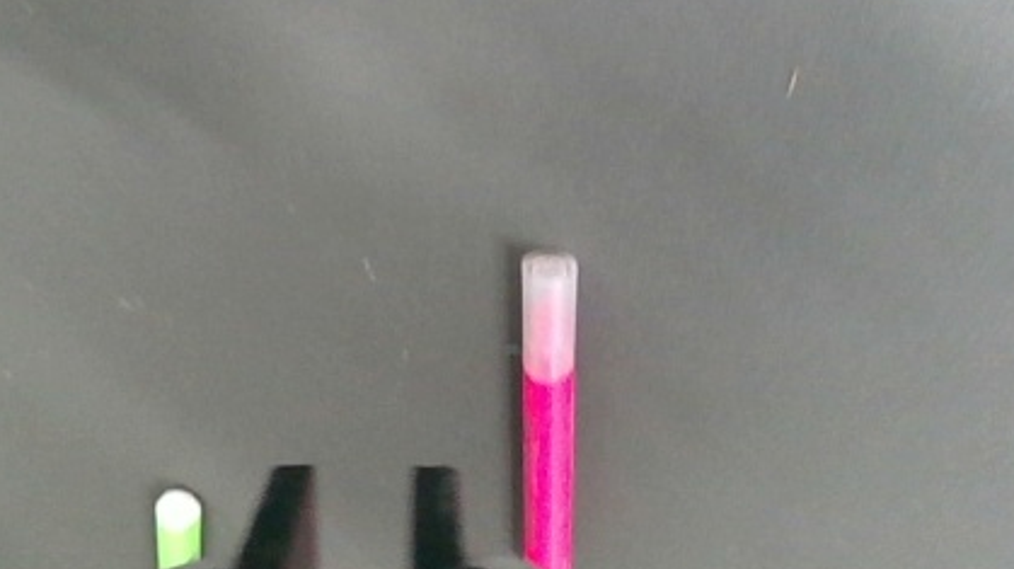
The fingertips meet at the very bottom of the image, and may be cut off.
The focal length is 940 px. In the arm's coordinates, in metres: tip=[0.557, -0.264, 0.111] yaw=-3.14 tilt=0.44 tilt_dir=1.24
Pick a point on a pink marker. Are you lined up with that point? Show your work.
Pink marker: at (548, 429)
Going straight down, the gripper lands at: (447, 233)
Offset right in the picture ≈ 0.031 m
Offset up in the picture ≈ -0.065 m
Picture right, in the arm's axes = (cos(yaw), sin(yaw)) = (cos(-3.14), sin(-3.14)) = (-1.000, -0.002)
Picture up, in the arm's axes = (-sin(yaw), cos(yaw)) = (0.002, -1.000)
Move = offset right × picture right + offset up × picture up = 0.031 × (-1.000, -0.002) + (-0.065) × (0.002, -1.000) = (-0.031, 0.065) m
Target = tip + move = (0.557, -0.264) + (-0.031, 0.065) = (0.526, -0.199) m
Distance to move = √((-0.031)² + 0.065²) = 0.072 m
Lined up (within 0.02 m)? 0.072 ≥ 0.02, so no
